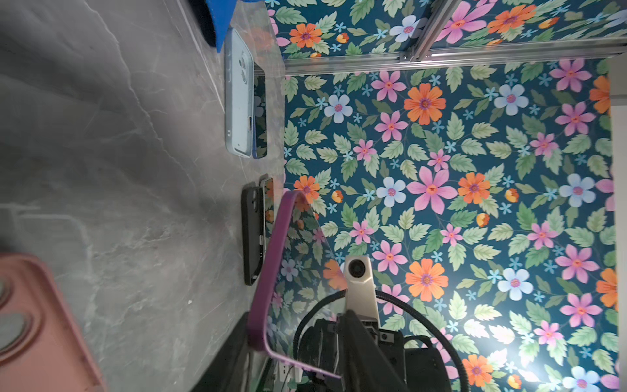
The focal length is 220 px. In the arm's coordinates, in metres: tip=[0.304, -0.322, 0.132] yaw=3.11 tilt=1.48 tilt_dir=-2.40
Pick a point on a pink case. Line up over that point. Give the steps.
Pink case: pixel (46, 361)
Where the gripper would land: (59, 319)
Error right in the picture ≈ 0.001 m
Error up in the picture ≈ -0.017 m
Picture right, in the arm's axes = (cos(yaw), sin(yaw)) = (cos(3.11), sin(3.11)) = (-1.000, 0.032)
Picture up, in the arm's axes = (-sin(yaw), cos(yaw)) = (-0.032, -1.000)
Move = error right × picture right + error up × picture up = 0.001 × (-1.000, 0.032) + (-0.017) × (-0.032, -1.000) = (0.000, 0.017) m
Goal = tip + move = (0.304, -0.322) + (0.000, 0.017) = (0.304, -0.305) m
Length of the move = √(0.000² + 0.017²) = 0.017 m
Lined up to begin with (within 0.02 m)? 0.017 < 0.02, so yes
